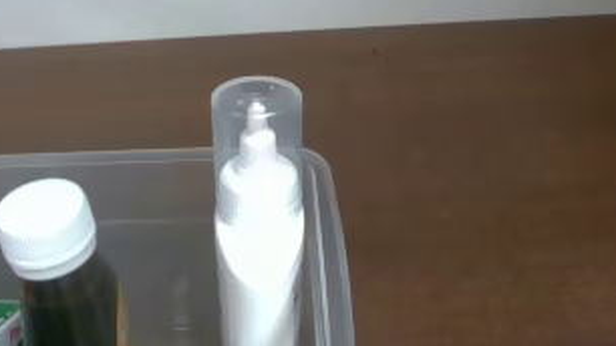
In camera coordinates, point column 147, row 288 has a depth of 0.300 m.
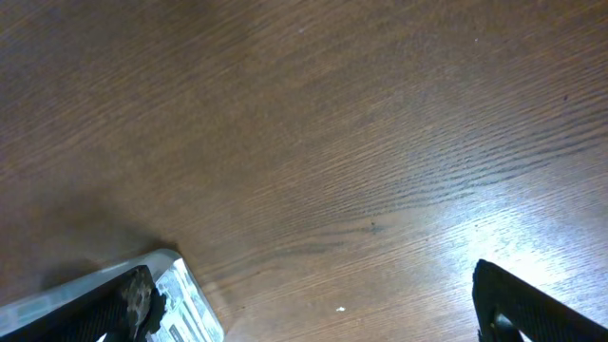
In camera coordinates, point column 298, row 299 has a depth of 0.282 m.
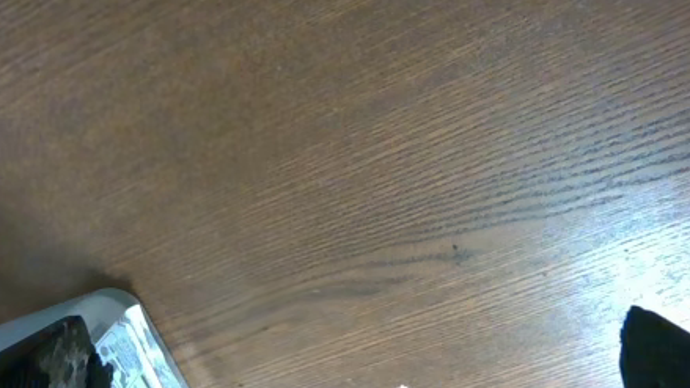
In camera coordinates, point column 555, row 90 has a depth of 0.233 m.
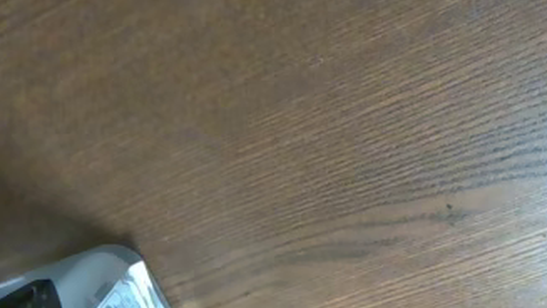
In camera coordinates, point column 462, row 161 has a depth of 0.246 m.
